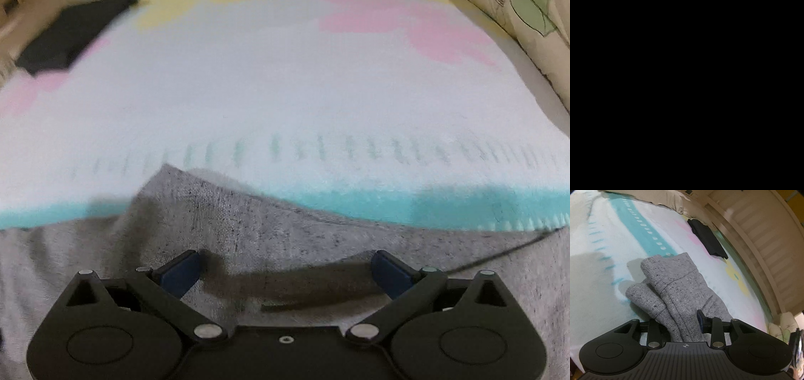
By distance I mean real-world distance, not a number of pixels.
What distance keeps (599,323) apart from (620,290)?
2.20 inches

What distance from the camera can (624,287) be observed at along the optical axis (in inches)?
5.32

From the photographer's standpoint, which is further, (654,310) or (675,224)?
(675,224)

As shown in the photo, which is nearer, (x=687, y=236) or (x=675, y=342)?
(x=675, y=342)

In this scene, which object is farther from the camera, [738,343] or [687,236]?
[687,236]

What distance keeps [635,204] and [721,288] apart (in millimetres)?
449

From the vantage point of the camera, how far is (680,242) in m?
0.339

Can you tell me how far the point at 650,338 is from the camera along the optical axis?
67mm

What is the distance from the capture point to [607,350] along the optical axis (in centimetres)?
4.5

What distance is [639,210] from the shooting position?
27.1 centimetres

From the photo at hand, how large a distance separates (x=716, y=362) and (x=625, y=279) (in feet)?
0.493

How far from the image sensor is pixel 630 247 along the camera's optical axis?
0.581 ft

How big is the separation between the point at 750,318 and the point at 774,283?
0.938m

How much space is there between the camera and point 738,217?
0.970m

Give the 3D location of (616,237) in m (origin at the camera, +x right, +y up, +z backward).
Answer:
(-0.136, 0.100, -0.162)

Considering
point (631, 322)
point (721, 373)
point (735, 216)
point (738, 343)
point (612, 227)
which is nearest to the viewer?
point (721, 373)

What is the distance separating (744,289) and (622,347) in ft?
2.398

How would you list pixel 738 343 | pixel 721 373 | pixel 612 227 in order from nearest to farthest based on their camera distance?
pixel 721 373 < pixel 738 343 < pixel 612 227

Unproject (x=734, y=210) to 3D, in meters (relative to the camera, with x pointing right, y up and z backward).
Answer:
(0.580, 0.922, -0.953)

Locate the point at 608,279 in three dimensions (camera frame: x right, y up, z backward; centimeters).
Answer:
(-10.7, 1.1, -12.1)

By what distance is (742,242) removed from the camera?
1.054 metres

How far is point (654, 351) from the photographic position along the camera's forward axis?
0.055 metres

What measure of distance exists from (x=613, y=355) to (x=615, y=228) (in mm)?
235
